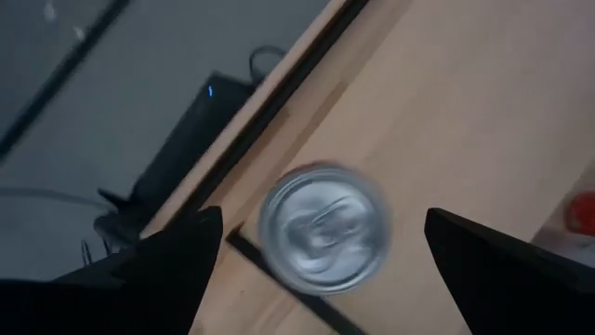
### Could you estimate how far the spot at pixel 164,48 is from the camera (centimeters)? Round it.
Around 127 cm.

### Could you estimate how far the spot at pixel 59,243 is from the camera (centimeters)? Round it.
Around 127 cm.

### Could you estimate how far the spot at pixel 185,25 is from the camera (centimeters)? Round it.
Around 127 cm.

### Could you estimate how far the spot at pixel 295,261 is from the camera (centimeters)? Round it.
Around 13 cm.

### Could you estimate how far the spot at pixel 280,188 is from the camera (centimeters)? Round it.
Around 13 cm.

### Could you estimate how far the spot at pixel 387,39 is from the camera (centimeters)? Round it.
Around 25 cm.

### What's the depth of the spot at pixel 229,314 in this frame (centimeters)? Round it.
Around 40 cm.

